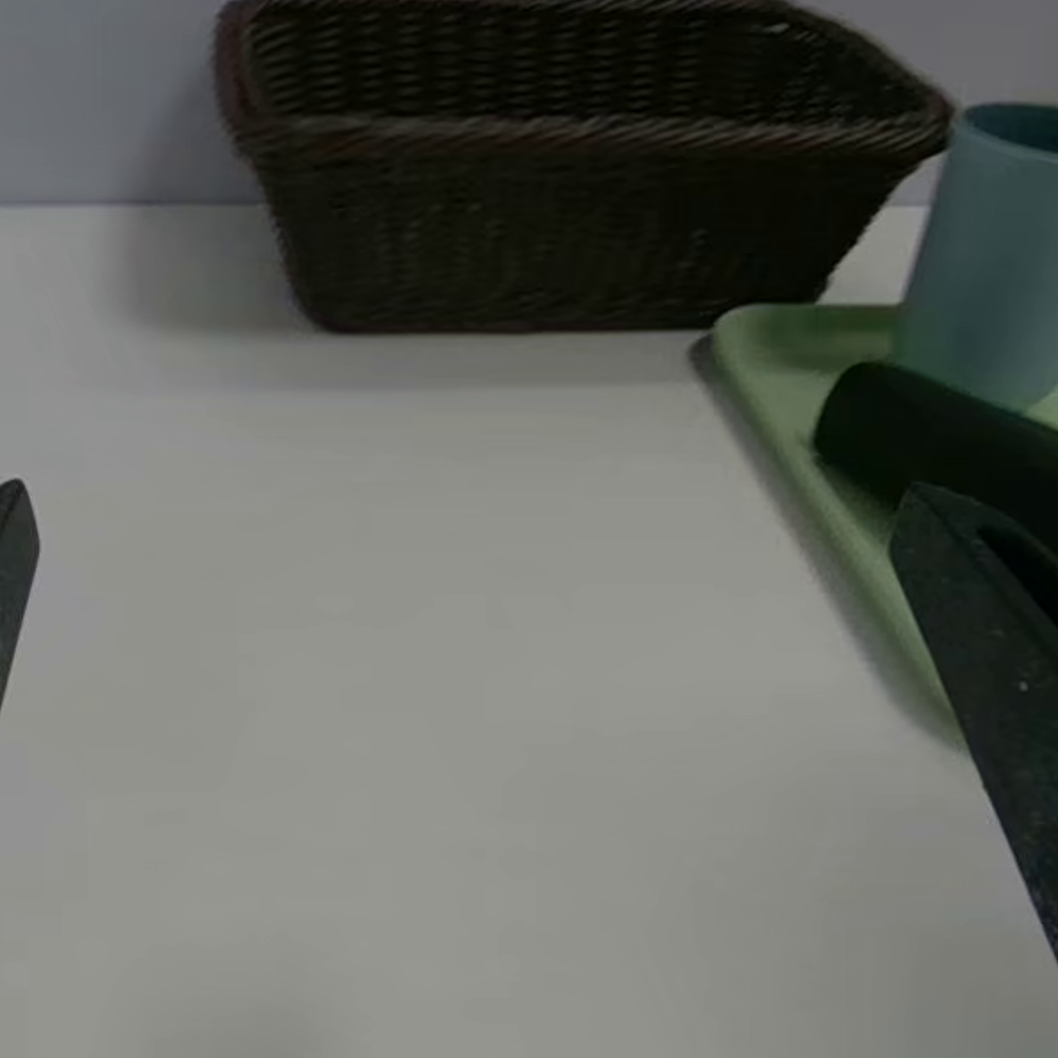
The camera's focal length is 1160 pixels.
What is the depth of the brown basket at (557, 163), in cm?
44.3
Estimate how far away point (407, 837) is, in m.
0.29
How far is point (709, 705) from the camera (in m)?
0.33
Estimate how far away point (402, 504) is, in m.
0.40
